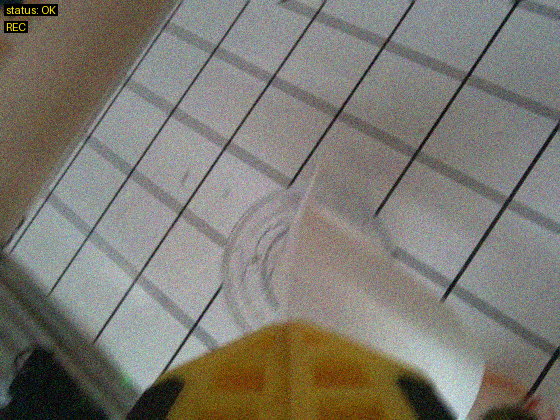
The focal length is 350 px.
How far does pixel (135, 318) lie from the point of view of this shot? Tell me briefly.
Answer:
The depth is 42.3 cm.
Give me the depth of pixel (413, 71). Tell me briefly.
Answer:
38.8 cm.
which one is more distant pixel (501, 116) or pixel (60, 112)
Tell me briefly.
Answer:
I'd go with pixel (60, 112).
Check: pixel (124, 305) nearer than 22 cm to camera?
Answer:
Nope.
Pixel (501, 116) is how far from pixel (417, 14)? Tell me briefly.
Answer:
Close to 15.6 cm.
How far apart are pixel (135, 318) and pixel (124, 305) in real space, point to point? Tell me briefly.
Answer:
2.3 cm
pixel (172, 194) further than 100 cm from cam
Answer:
Nope.
